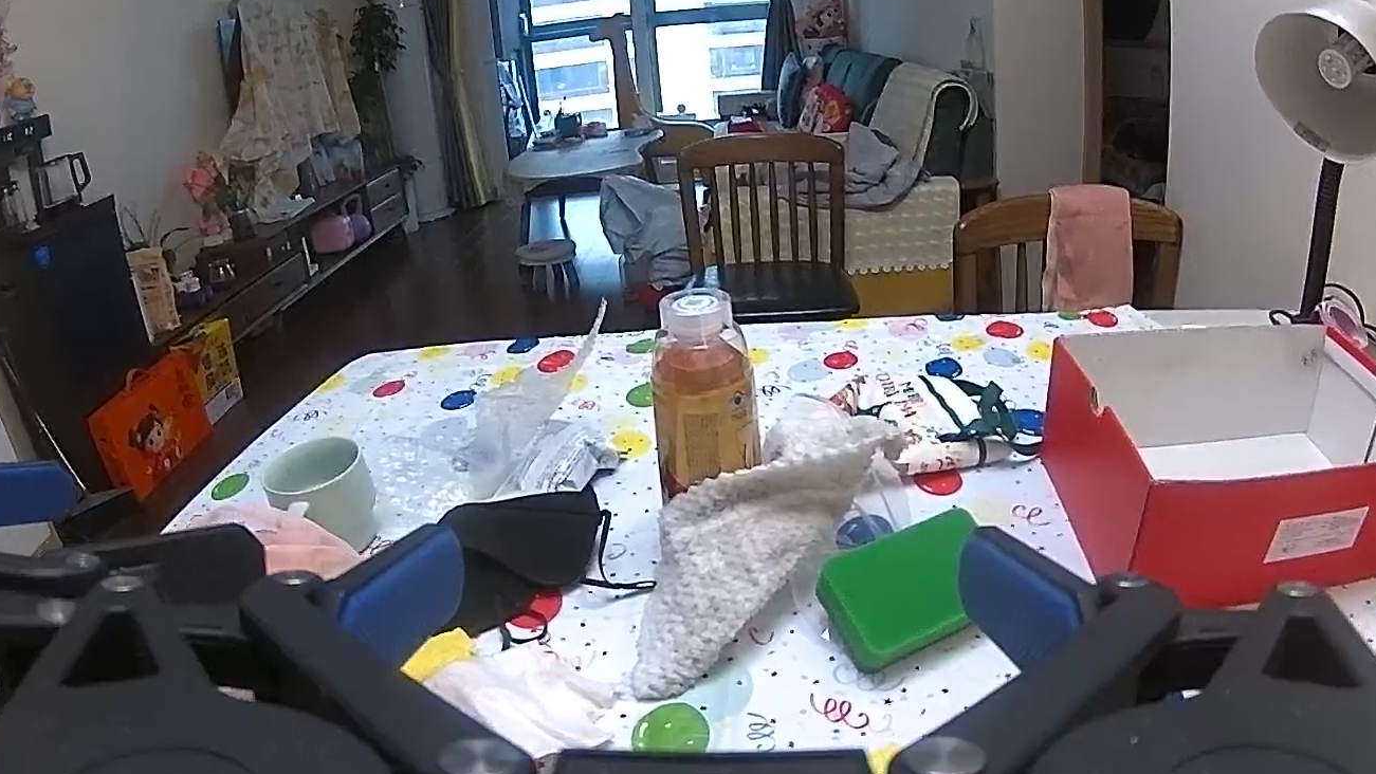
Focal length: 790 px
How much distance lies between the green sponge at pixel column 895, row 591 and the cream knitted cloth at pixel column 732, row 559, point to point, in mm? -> 96 mm.
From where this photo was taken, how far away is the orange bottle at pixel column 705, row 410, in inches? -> 18.3 in.
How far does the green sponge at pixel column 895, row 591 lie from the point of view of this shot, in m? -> 0.422 m.
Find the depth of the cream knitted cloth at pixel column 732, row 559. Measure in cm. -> 44.9 cm.
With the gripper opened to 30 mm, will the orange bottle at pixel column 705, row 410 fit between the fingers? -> No.
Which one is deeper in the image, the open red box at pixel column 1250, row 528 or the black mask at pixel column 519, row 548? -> The black mask.
